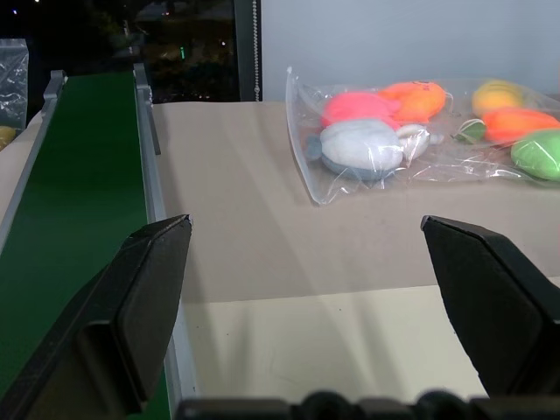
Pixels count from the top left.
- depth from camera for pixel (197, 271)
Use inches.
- 10.2 in
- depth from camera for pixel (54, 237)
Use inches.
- 7.5 in
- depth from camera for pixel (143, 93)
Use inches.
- 14.8 in
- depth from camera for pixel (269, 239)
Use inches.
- 11.5 in
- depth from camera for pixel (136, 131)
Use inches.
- 11.7 in
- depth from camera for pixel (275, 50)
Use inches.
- 27.2 in
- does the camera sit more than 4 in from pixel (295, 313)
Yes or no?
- yes
